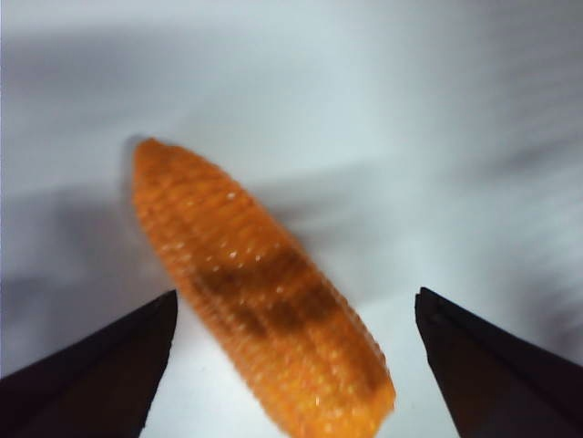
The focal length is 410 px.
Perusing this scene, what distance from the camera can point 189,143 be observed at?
186 millimetres

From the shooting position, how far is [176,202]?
0.472 feet

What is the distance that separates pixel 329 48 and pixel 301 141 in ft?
0.173

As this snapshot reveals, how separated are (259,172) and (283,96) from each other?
0.041m

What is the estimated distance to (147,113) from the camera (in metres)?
0.181

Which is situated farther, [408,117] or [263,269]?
[408,117]

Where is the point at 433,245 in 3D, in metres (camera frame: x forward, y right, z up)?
(0.224, 0.073, -0.014)

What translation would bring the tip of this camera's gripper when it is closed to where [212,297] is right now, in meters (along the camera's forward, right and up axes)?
(0.010, -0.029, 0.000)

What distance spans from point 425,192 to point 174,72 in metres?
0.141

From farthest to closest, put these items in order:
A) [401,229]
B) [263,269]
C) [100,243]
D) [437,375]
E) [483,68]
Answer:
[483,68] > [401,229] > [100,243] > [263,269] > [437,375]

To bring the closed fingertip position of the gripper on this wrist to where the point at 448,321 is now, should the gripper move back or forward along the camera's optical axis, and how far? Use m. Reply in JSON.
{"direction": "back", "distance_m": 0.024}

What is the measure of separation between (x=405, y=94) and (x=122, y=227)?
159mm

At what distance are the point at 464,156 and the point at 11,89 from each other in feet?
0.720

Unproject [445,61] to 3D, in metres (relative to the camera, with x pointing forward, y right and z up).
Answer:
(0.234, 0.083, 0.089)

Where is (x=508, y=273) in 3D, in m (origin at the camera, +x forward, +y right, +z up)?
(0.238, 0.121, -0.031)

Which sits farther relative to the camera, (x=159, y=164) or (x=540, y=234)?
(x=540, y=234)

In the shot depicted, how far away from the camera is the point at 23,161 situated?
0.164 m

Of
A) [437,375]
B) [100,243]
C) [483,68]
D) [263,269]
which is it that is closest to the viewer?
[437,375]

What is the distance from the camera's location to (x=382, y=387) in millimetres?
151

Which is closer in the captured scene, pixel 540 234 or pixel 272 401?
pixel 272 401

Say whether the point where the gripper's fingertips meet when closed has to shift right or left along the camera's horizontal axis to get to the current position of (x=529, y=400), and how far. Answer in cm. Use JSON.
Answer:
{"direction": "right", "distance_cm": 4.4}

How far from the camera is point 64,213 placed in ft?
0.551

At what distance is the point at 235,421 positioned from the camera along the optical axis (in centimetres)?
18.3

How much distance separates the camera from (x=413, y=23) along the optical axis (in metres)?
0.230

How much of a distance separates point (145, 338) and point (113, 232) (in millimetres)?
82

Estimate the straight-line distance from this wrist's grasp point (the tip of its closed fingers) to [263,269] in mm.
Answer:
18

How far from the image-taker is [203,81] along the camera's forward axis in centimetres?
19.1
